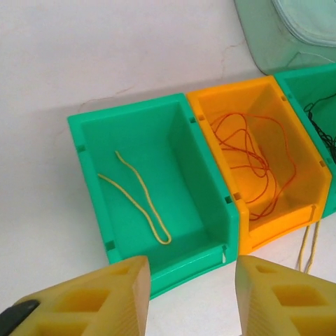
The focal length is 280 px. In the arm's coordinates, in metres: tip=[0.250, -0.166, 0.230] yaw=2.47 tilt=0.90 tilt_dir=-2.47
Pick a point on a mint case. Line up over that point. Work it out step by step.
Mint case: pixel (328, 31)
Spot straight below the gripper: (136, 284)
Offset right in the image ≈ 0.234 m
Offset up in the image ≈ 0.319 m
Image right, in the arm's axes = (cos(yaw), sin(yaw)) = (cos(2.47), sin(2.47)) = (-0.783, 0.622)
Image up, in the arm's axes = (-sin(yaw), cos(yaw)) = (-0.622, -0.783)
Move = offset right × image right + offset up × image up = 0.234 × (-0.783, 0.622) + 0.319 × (-0.622, -0.783) = (-0.382, -0.104) m
New position = tip + move = (0.250, -0.166) + (-0.382, -0.104) = (-0.132, -0.270) m
Length of the move = √((-0.382)² + (-0.104)²) = 0.396 m
Lined up before the move (within 0.02 m)? 0.396 ≥ 0.02, so no
